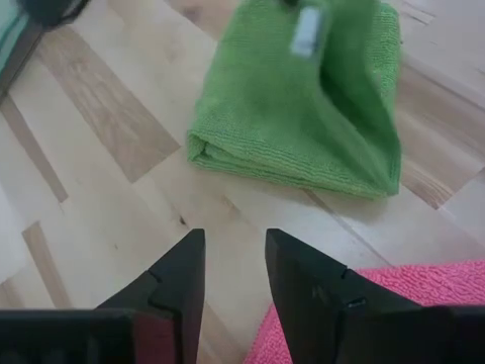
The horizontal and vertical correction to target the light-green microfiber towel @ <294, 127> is 4 centimetres right and 2 centimetres up.
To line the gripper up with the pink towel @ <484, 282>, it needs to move 12 centimetres right.
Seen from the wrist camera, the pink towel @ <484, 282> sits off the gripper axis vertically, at 4 centimetres down.
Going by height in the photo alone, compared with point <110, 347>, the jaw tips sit higher.
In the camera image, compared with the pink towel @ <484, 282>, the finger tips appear higher.
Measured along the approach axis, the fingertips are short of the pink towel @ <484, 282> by 3 centimetres.
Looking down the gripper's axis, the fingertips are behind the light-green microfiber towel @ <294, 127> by 10 centimetres.
